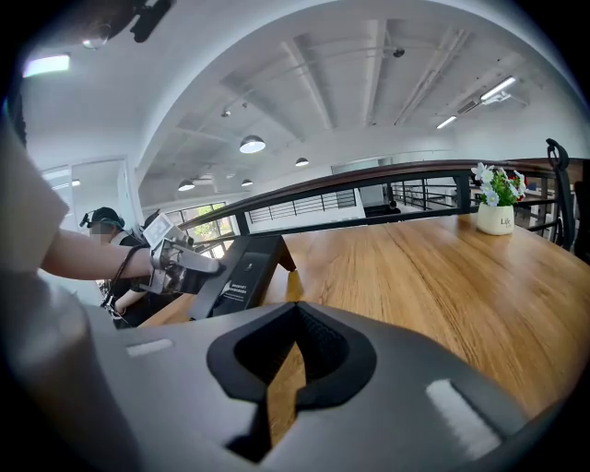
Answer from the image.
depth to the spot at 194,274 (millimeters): 253
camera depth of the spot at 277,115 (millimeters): 3316
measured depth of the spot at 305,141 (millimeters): 5036
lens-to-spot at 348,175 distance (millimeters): 581
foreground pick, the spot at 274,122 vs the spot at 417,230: spot at 417,230
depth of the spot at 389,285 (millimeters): 203
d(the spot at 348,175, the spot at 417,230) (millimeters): 366
